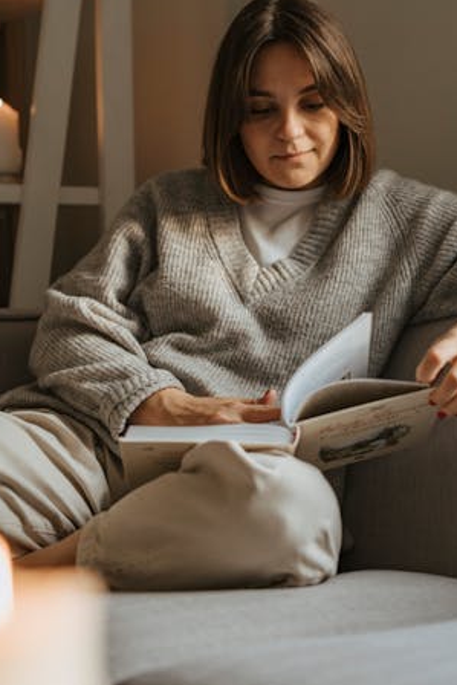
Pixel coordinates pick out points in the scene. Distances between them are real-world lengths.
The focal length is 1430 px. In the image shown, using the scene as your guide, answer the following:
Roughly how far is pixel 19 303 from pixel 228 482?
1.28 metres

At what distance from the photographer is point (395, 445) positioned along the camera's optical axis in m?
1.50

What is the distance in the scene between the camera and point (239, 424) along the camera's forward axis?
153cm

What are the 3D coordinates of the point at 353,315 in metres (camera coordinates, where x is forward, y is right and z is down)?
(1.79, 0.16, -0.03)

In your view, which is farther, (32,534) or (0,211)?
(0,211)

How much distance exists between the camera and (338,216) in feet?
6.16

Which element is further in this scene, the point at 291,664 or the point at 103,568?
the point at 103,568

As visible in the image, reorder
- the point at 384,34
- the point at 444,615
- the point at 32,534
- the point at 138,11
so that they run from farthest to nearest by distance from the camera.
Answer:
the point at 138,11 → the point at 384,34 → the point at 32,534 → the point at 444,615

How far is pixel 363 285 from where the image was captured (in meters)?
1.79

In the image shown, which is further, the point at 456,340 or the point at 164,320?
the point at 164,320

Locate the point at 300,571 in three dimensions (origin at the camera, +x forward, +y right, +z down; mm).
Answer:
(1375, 69, 220)

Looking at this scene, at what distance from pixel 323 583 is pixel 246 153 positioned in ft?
2.38

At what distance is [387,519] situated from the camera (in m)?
1.64

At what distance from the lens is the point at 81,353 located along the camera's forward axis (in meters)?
1.78

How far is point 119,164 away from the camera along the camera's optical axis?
2656 mm

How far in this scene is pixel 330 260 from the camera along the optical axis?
1818 millimetres

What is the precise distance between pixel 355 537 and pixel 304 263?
0.37 meters

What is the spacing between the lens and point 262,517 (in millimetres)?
1356

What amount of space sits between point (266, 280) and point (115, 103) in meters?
0.92

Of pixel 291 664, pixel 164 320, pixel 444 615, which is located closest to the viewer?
pixel 291 664

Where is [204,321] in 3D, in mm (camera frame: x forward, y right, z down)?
(1828, -31, -26)

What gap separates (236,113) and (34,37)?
159 centimetres

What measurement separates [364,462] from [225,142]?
49cm
